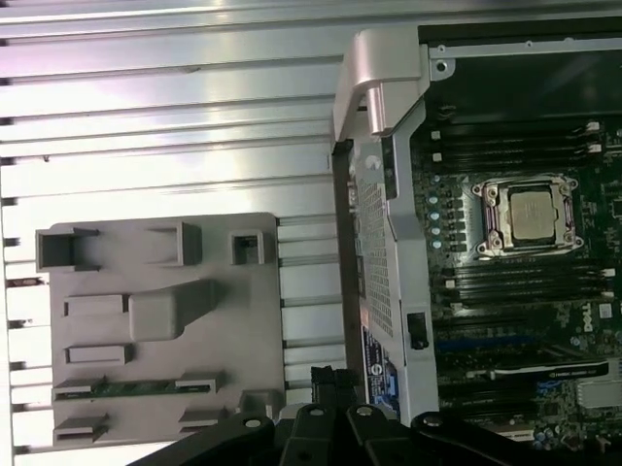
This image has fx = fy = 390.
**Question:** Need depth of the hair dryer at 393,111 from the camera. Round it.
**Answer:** Not in frame.

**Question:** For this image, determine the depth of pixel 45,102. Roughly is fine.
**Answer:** Approx. 377 millimetres.

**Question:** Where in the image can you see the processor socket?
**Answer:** 530,216

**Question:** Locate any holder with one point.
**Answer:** 195,350

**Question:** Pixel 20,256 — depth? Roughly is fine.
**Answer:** Approx. 370 millimetres.

